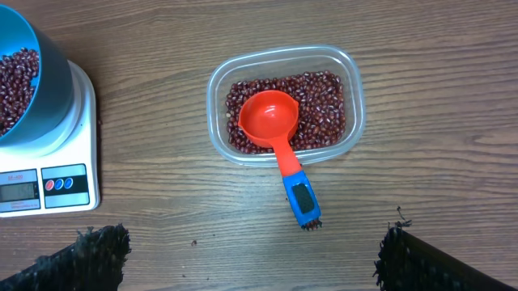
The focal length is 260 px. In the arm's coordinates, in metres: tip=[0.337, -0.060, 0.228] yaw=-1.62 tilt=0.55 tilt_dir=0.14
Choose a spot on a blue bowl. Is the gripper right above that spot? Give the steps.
Blue bowl: pixel (20, 35)
Where the gripper would land: (279, 193)
Offset right in the picture ~ -0.329 m
Offset up in the picture ~ 0.197 m
Picture right, in the arm's axes = (cos(yaw), sin(yaw)) = (cos(-1.62), sin(-1.62)) = (-0.049, -0.999)
Picture up, in the arm's axes = (-sin(yaw), cos(yaw)) = (0.999, -0.049)
Move = offset right * picture right + offset up * picture up = -0.329 * (-0.049, -0.999) + 0.197 * (0.999, -0.049) = (0.213, 0.319) m
Goal = tip + move = (0.337, -0.060) + (0.213, 0.319) = (0.550, 0.259) m
Distance to move = sqrt(0.213**2 + 0.319**2) = 0.384 m
Lined up (within 0.02 m)? 0.384 >= 0.02, so no
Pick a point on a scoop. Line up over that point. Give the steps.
Scoop: pixel (269, 113)
Where the gripper would land: (279, 193)
Offset right in the picture ~ -0.011 m
Offset up in the picture ~ 0.095 m
Picture right, in the arm's axes = (cos(yaw), sin(yaw)) = (cos(-1.62), sin(-1.62)) = (-0.049, -0.999)
Picture up, in the arm's axes = (-sin(yaw), cos(yaw)) = (0.999, -0.049)
Move = offset right * picture right + offset up * picture up = -0.011 * (-0.049, -0.999) + 0.095 * (0.999, -0.049) = (0.095, 0.006) m
Goal = tip + move = (0.337, -0.060) + (0.095, 0.006) = (0.432, -0.054) m
Distance to move = sqrt(0.095**2 + 0.006**2) = 0.095 m
Lined up before moving (within 0.02 m)? 0.095 >= 0.02, so no
